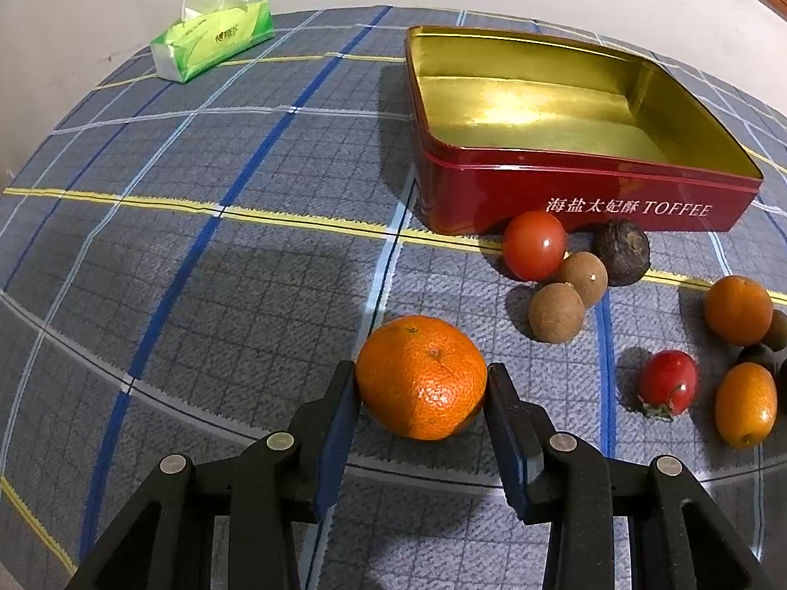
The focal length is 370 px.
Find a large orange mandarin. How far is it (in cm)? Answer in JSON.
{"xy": [421, 377], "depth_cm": 9.8}
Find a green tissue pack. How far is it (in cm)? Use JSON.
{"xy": [215, 41], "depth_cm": 29.7}
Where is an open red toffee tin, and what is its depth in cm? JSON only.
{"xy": [568, 194], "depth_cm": 16.1}
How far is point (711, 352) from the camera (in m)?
0.146
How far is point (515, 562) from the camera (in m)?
0.099
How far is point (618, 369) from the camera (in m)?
0.143
